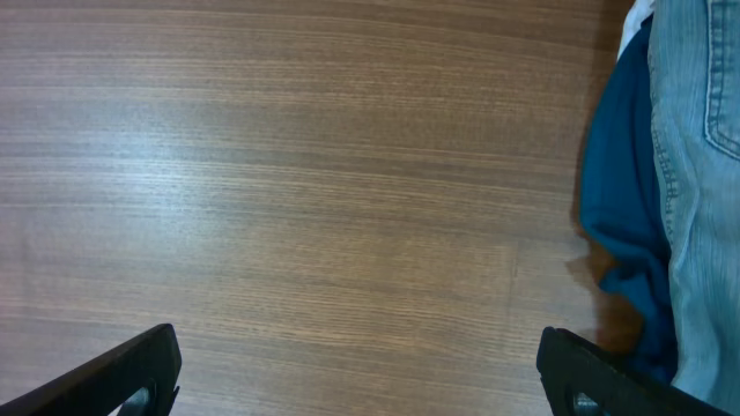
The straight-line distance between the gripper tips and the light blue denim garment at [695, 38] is 32.3 centimeters.
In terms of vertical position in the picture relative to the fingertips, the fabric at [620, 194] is further up.
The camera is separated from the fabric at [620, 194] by 29.1 centimeters.
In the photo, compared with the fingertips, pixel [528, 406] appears lower.
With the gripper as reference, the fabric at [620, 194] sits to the right.
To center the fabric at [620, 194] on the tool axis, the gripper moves 19.7 centimeters to the right and 4.1 centimeters down.
